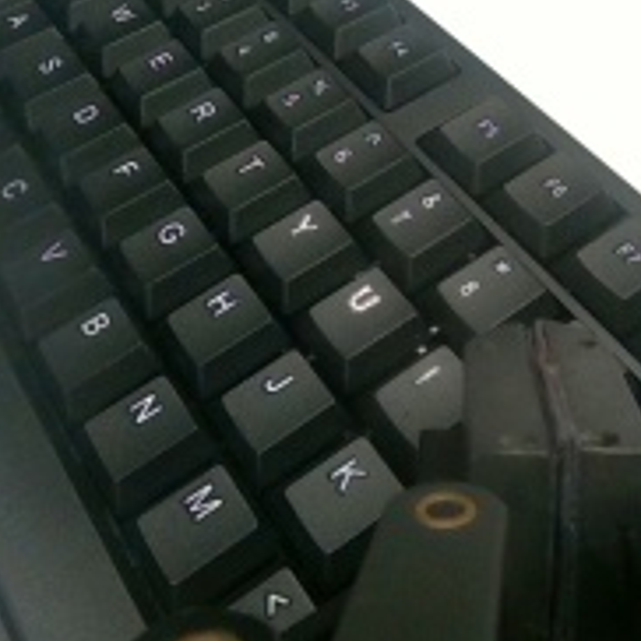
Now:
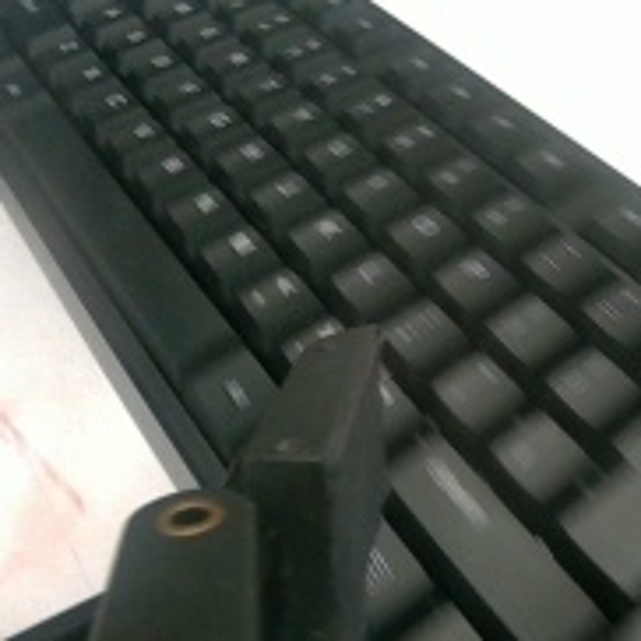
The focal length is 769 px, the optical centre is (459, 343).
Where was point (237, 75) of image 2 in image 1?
[202, 143]
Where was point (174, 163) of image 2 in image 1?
[98, 321]
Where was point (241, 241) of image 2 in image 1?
[202, 494]
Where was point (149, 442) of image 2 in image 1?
out of view
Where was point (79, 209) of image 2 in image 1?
out of view
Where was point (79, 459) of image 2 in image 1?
out of view
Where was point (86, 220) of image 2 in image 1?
out of view
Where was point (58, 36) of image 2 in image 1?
out of view
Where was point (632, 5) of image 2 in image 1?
out of view
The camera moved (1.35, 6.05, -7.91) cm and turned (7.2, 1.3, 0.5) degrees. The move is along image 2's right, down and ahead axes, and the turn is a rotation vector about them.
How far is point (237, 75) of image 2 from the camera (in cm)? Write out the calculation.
Same point in image 1: (202, 143)
Lens distortion: small
Corrected for the turn = (202, 143) rotated by (-7.2, -1.3, -0.5) degrees = (188, 245)
Disparity in y = 245 - 75 = 170 px
Pixels from centre = 245 - 343 = -98 px
Depth = (focal length * move down - pixels from centre * move ahead) / disparity = (769 * 6.05 - (-98) * (-7.91)) / 170 = (4652.45 - 775.18) / 170 = 3877.27 / 170 = 22.8 cm
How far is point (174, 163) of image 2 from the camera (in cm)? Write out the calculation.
Same point in image 1: (98, 321)
Lens distortion: small
Corrected for the turn = (98, 321) rotated by (-7.2, -1.3, -0.5) degrees = (75, 421)
Disparity in y = 421 - 163 = 258 px
Pixels from centre = 421 - 343 = 78 px
Depth = (focal length * move down - pixels from centre * move ahead) / disparity = (769 * 6.05 - 78 * (-7.91)) / 258 = (4652.45 - (-616.98)) / 258 = 5269.43 / 258 = 20.4 cm
